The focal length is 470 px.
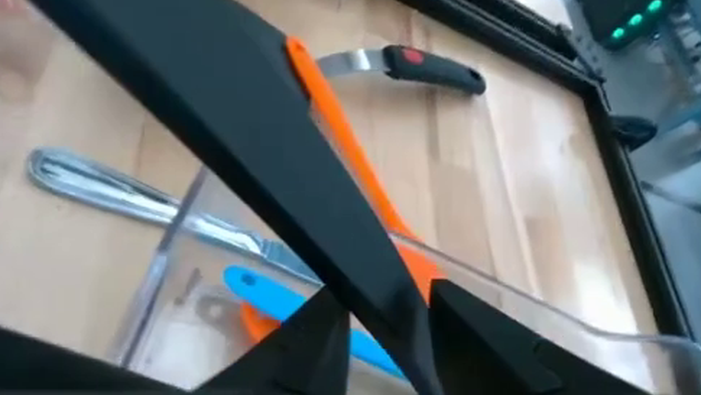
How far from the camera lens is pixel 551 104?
0.487 metres

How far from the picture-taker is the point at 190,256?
0.221 meters

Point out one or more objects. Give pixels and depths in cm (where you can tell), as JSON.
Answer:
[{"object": "orange spatula", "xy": [346, 143]}, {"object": "blue spatula", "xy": [281, 297], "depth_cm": 21.5}, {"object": "dark handle", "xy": [252, 149], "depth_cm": 6.4}]

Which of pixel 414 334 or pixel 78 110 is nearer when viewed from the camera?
pixel 414 334

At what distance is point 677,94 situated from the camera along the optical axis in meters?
3.098

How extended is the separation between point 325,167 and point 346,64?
26.6 cm

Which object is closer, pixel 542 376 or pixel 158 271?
pixel 542 376

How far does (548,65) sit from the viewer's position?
497 mm

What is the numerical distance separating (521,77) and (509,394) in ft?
1.527

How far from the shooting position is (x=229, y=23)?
61 millimetres

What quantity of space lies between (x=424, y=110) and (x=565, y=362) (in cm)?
31.8

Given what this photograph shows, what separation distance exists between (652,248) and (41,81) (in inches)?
18.90

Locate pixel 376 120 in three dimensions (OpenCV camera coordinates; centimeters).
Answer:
(1.9, -5.4, 33.5)

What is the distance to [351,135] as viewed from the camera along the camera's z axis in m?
0.297

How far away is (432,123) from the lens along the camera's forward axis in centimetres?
36.8

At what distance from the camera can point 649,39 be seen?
125.42 inches

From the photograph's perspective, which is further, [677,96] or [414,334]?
[677,96]

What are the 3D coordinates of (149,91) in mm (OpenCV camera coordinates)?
(-23, -12, 54)
